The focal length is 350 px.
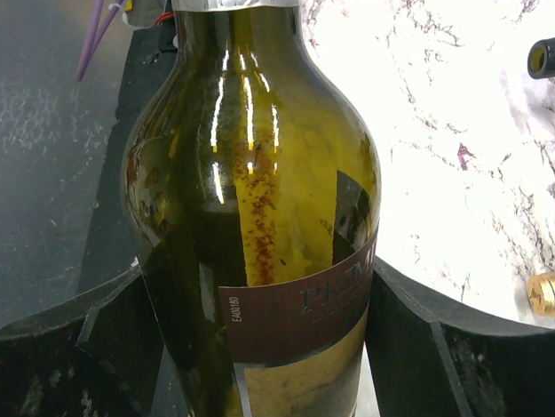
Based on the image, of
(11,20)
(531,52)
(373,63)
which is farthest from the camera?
(11,20)

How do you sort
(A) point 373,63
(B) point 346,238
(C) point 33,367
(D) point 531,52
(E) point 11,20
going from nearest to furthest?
(C) point 33,367 → (B) point 346,238 → (D) point 531,52 → (A) point 373,63 → (E) point 11,20

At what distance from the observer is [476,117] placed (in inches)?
12.40

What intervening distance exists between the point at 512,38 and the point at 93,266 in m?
0.465

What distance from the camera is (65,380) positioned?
6.9cm

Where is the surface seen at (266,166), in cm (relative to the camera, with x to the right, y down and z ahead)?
(-0.2, -0.9, 7.2)

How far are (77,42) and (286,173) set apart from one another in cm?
51.9

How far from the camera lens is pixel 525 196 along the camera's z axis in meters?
0.280

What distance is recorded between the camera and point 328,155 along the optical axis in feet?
0.256

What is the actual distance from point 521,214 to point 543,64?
11.8 cm

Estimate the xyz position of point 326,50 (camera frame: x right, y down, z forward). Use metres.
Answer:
(0.053, -0.172, 0.379)

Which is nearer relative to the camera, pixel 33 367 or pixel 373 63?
pixel 33 367

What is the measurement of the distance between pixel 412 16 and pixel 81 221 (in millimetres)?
411

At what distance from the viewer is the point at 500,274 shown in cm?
26.2

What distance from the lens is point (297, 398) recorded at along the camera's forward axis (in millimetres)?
98

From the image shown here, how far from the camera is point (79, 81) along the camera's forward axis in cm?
43.3

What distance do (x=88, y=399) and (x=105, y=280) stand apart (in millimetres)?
273

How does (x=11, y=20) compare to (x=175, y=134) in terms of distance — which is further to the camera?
(x=11, y=20)

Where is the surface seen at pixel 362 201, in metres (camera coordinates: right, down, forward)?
(0.021, -0.002, 0.086)

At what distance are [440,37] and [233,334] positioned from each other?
38.7cm

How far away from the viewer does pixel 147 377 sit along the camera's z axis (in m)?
0.108

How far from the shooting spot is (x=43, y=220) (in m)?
0.362
